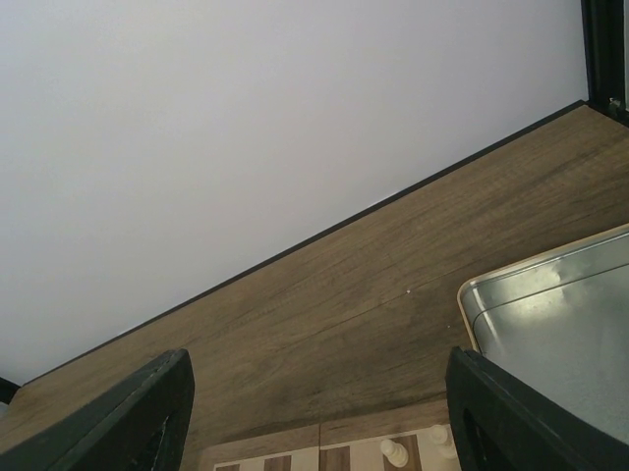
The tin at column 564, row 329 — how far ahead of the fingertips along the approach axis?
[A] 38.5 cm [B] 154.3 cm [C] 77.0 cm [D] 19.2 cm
[D]
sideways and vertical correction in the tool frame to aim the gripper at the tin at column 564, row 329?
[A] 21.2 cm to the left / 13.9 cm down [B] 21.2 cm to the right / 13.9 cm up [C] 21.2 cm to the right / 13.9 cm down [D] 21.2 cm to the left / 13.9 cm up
[C]
